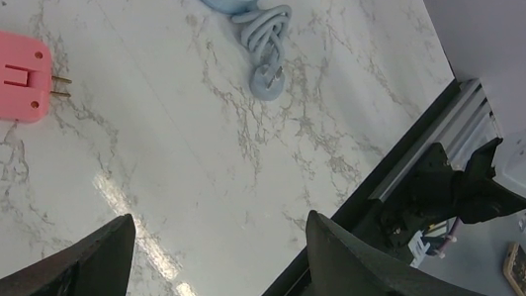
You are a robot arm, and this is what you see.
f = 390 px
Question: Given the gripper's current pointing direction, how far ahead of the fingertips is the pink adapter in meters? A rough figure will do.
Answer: 0.16

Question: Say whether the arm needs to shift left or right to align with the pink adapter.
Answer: left

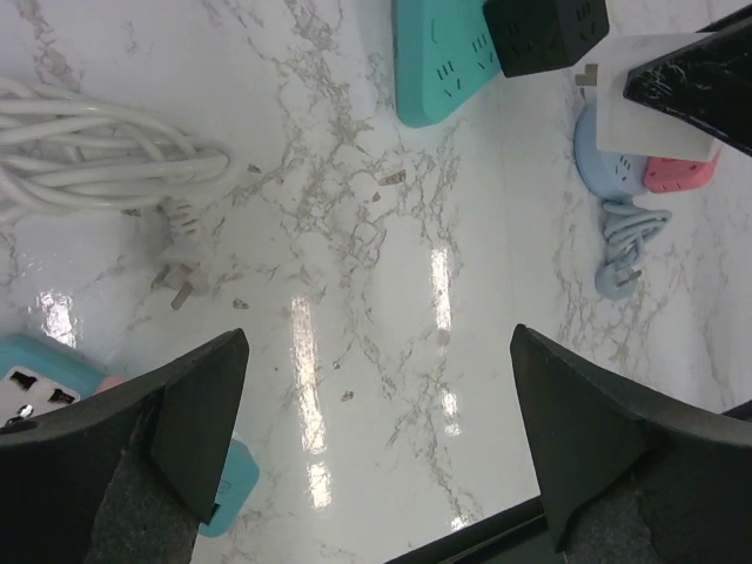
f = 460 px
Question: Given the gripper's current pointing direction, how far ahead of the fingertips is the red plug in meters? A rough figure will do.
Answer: 0.27

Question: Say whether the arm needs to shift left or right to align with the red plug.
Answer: right

